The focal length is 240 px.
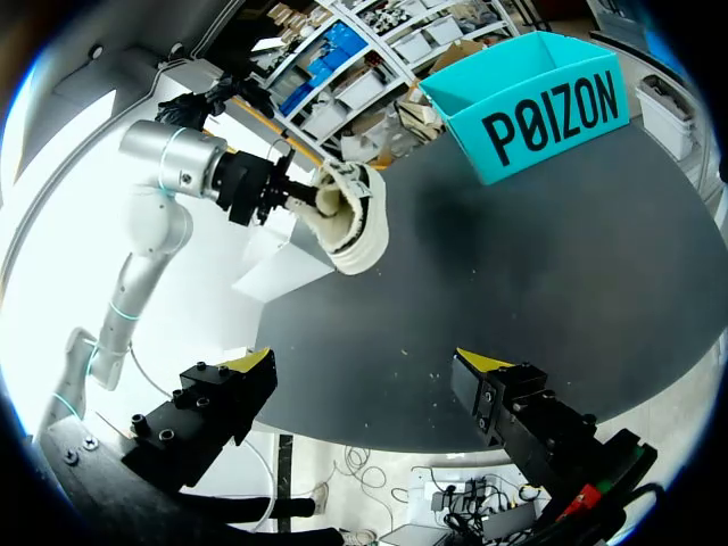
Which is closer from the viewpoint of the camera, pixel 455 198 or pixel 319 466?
pixel 455 198

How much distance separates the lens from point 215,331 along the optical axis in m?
1.32

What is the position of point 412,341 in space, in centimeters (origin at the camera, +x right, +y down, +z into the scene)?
(7.2, 11.0, 35.3)

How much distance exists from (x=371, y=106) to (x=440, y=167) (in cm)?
212.6

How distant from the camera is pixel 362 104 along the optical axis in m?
1.82

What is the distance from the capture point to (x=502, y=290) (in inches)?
11.42

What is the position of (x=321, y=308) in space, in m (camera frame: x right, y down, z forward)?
(-0.103, 0.090, 0.553)

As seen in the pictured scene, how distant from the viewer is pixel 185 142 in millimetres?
225

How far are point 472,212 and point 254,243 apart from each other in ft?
2.47

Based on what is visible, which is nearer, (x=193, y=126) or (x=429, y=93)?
(x=429, y=93)

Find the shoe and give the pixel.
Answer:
(350, 222)

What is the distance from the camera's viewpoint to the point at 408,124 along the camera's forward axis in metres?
1.53

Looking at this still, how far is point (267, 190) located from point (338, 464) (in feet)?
4.87

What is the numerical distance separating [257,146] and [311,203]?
2.11 m

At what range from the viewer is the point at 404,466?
0.85 m

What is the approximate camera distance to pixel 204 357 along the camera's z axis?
120.8 cm

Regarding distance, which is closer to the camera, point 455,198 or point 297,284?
point 455,198

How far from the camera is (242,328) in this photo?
1465mm

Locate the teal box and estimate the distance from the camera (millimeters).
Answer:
(535, 108), 235 millimeters
